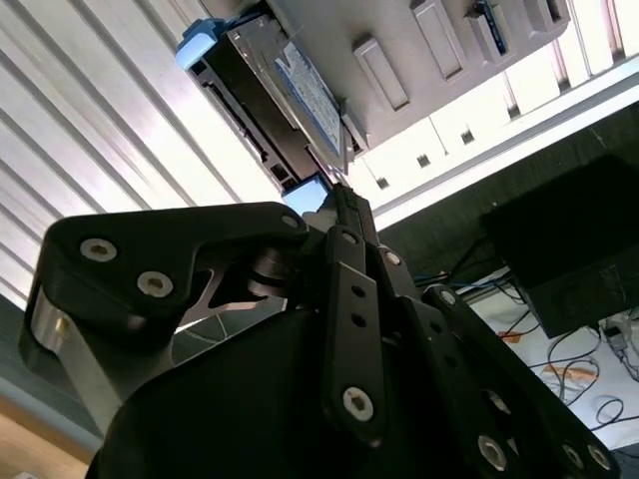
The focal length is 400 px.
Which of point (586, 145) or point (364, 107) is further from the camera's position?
point (586, 145)

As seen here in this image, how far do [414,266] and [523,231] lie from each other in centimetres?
38.2

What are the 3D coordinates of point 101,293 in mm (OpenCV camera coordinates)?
(-37, 10, 67)

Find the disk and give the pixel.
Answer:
[305, 90]

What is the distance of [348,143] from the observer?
264 mm

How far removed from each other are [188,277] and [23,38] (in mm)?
329

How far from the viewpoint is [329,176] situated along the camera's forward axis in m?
0.18

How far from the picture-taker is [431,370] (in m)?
0.08

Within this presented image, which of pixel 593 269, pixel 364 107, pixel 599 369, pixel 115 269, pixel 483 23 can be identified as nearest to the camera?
pixel 115 269

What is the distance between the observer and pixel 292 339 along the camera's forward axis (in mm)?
80

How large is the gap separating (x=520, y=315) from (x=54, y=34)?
1.40 meters

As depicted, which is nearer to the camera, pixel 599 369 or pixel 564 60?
pixel 564 60

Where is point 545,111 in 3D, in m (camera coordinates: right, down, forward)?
(0.180, -0.100, 0.311)

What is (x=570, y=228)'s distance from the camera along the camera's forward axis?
1.03 meters

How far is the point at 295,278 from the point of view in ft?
0.37

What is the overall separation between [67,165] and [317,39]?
243 millimetres

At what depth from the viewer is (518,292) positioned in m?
1.15

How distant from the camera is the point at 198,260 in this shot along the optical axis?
3.54 inches
